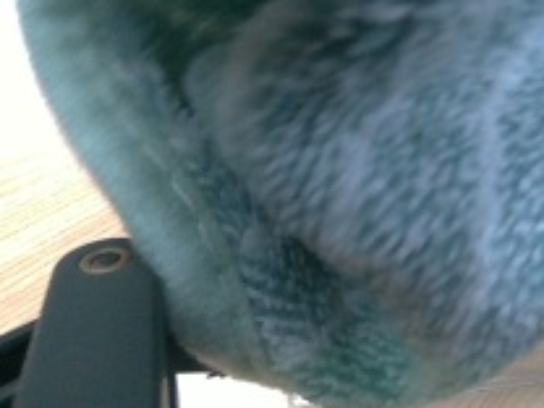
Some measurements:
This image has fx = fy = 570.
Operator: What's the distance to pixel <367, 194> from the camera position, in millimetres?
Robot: The depth is 66 mm.
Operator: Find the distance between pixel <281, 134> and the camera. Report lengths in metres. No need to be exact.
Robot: The camera is 0.07 m from pixel <281, 134>.
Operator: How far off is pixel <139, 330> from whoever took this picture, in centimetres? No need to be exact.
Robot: It's roughly 7 cm from the lens.
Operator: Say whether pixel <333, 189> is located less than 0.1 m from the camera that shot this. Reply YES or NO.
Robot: YES.
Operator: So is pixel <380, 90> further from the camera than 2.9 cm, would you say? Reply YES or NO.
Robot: YES.
